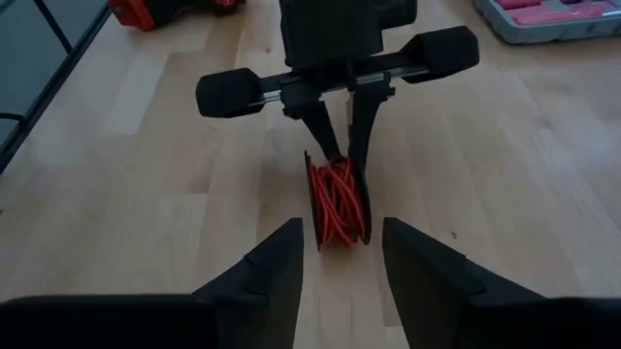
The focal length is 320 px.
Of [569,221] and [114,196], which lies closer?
[569,221]

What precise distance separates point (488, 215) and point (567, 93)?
173 millimetres

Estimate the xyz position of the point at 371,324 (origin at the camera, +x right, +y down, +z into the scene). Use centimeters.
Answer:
(3.6, 9.3, 19.7)

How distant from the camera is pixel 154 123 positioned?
0.317 metres

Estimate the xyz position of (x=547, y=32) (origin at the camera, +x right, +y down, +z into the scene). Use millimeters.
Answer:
(253, -155, 337)

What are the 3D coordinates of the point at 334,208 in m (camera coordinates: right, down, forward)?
(0.014, 0.022, 0.210)

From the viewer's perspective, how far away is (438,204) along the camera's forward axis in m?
0.244

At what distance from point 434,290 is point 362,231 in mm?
142

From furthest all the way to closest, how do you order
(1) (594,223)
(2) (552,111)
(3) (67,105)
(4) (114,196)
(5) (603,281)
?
(3) (67,105) > (2) (552,111) > (4) (114,196) > (1) (594,223) > (5) (603,281)

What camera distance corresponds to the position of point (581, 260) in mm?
212

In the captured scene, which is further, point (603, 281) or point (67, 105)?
point (67, 105)

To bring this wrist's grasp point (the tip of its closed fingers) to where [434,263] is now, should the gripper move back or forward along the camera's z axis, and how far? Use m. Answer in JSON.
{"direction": "back", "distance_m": 0.039}

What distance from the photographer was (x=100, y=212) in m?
0.259

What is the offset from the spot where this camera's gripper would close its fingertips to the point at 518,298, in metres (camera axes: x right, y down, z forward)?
(0.027, 0.004, -0.053)

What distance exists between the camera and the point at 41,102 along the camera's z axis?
1.147 feet

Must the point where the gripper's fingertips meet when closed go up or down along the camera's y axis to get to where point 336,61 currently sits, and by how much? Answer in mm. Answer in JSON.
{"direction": "up", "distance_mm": 93}

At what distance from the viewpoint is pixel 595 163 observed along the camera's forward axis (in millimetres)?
255

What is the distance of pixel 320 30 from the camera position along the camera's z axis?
0.631 ft

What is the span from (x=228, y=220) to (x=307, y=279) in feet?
0.257

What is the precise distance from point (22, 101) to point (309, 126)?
0.347m

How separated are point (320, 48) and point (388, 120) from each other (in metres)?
0.123

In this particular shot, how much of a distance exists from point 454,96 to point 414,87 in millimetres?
39

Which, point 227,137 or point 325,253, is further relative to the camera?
point 227,137

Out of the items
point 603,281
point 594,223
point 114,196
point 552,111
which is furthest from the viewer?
point 552,111

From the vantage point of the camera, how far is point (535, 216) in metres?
0.232

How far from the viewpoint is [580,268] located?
209 mm

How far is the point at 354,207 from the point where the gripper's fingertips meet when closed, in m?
0.101
